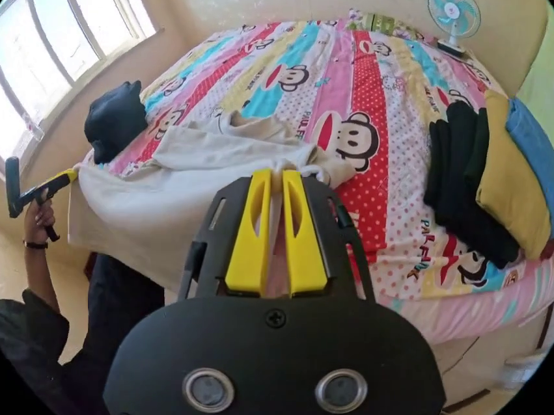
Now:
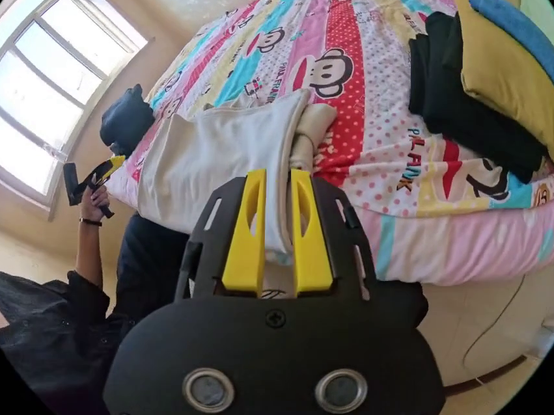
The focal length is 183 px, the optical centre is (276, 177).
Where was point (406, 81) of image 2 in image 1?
[423, 168]
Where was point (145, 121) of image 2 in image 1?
[136, 125]
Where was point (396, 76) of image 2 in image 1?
[416, 161]
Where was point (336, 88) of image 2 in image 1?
[363, 163]
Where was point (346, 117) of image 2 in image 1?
[370, 199]
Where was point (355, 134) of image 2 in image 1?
[379, 220]
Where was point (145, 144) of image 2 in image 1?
[135, 151]
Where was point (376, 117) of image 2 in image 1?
[397, 204]
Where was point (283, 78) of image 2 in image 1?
[306, 130]
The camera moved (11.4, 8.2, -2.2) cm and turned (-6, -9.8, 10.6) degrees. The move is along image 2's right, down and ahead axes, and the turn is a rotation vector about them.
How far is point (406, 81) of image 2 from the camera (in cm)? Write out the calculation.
Match in image 1: (423, 168)
Lens distortion: too large to triangulate
Depth by eye ≈ 30.3 cm
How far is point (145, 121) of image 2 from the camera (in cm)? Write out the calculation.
Match in image 1: (136, 125)
Lens distortion: too large to triangulate
Depth by eye ≈ 75.3 cm
